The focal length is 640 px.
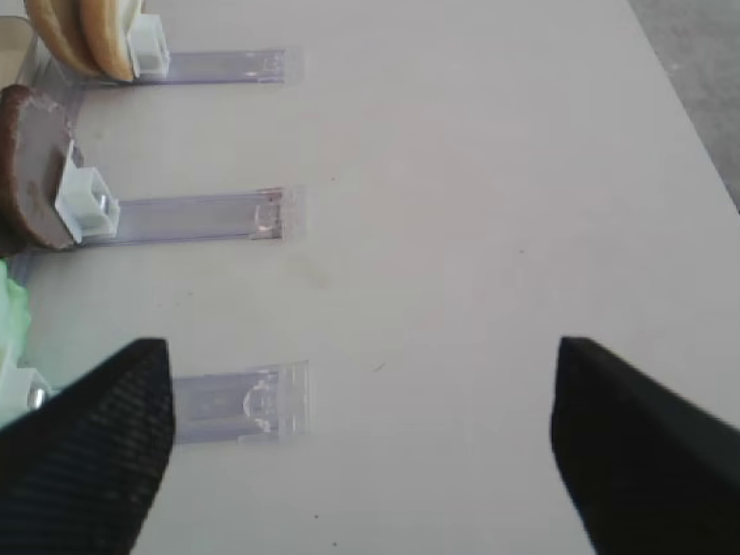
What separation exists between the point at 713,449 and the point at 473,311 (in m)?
0.287

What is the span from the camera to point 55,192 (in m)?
0.351

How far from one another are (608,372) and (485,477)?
22.9 centimetres

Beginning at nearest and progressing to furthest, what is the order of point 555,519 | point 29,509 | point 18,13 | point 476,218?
point 29,509 < point 555,519 < point 476,218 < point 18,13

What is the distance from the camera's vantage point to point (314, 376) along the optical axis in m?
0.343

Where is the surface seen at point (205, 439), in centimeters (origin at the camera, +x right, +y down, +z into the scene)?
(-8.2, 8.1, 32.3)

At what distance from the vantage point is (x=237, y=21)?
51.4 centimetres

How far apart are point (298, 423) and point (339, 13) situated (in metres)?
0.352

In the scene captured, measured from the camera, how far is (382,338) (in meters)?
0.356

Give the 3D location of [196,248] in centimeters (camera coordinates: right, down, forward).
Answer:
(-10.6, -1.8, 38.9)

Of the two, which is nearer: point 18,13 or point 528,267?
point 528,267

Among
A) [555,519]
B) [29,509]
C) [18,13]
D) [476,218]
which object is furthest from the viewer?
[18,13]

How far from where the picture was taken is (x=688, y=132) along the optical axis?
17.52 inches

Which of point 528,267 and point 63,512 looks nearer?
point 63,512

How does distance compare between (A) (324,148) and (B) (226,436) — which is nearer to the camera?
(B) (226,436)

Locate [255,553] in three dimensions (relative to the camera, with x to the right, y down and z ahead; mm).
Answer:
(-51, 124, 295)

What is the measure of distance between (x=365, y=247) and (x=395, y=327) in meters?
0.058

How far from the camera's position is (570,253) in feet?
1.277

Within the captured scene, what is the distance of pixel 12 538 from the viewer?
0.070 meters

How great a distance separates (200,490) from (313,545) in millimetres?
60

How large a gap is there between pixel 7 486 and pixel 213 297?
303 mm

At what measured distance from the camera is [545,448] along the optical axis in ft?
1.062

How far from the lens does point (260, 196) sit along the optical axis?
412 mm
